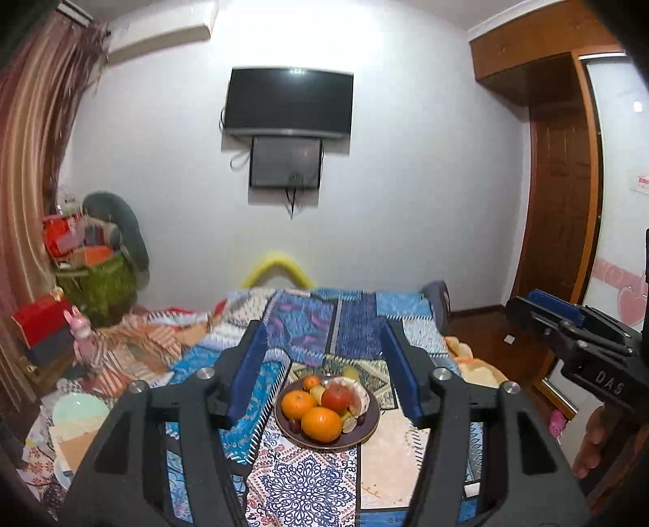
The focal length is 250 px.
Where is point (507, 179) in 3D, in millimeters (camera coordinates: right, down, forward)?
(1566, -704, 1638)

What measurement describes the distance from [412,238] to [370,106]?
0.92 meters

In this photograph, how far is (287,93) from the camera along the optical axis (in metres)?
1.16

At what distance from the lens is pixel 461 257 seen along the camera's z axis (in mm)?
1742

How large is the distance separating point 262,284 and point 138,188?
1.03 metres

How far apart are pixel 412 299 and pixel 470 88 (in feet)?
5.95

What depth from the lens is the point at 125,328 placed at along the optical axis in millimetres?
733

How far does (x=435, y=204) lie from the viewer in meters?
1.57

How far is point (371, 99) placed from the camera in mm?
1308

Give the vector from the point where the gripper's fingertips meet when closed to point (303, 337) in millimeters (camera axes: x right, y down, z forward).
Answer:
(-58, 165, 507)

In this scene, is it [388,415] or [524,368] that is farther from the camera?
[524,368]

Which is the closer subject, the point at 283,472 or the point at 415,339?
the point at 283,472

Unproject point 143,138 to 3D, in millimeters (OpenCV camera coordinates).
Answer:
(-1144, -775, 1114)

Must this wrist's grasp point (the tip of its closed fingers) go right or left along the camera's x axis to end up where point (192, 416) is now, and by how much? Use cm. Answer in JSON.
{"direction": "left", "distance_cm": 3.8}

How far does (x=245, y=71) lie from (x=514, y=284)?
2.70 m

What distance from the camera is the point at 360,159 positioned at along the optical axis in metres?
1.41

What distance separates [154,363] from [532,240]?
2646 millimetres

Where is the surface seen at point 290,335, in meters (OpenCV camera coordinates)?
(-0.092, 0.193, 0.629)

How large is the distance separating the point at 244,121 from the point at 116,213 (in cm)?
93.0

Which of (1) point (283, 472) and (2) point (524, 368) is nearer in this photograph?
(1) point (283, 472)

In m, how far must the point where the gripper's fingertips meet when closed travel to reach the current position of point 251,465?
0.33

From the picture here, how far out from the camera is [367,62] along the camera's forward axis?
1223mm

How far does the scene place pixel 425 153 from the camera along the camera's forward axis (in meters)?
1.46

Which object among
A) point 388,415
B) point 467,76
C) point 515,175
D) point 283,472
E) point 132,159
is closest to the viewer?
point 283,472

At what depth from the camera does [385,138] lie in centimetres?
139.6

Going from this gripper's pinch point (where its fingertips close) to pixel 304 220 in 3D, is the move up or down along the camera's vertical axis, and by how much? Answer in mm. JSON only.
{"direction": "up", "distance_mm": 274}

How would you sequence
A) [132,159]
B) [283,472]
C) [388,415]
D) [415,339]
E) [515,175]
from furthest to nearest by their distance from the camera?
[515,175]
[132,159]
[415,339]
[388,415]
[283,472]
